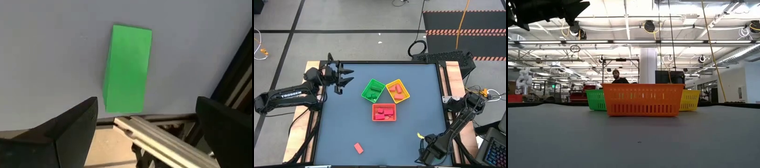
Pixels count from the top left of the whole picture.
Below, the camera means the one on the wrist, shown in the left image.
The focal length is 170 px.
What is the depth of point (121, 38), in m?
0.129
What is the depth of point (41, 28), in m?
0.118
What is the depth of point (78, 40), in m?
0.129
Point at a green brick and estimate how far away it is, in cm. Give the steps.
Position in the image: (128, 68)
Opposite edges: (121, 113), (132, 26)
Span in pixels = √((132 − 121)² + (113 − 26)²) = 88 px
True span ≈ 7.5 cm
Distance from the camera = focal length × true span / span in pixels = 170 × 7.5 / 88 = 14.5 cm
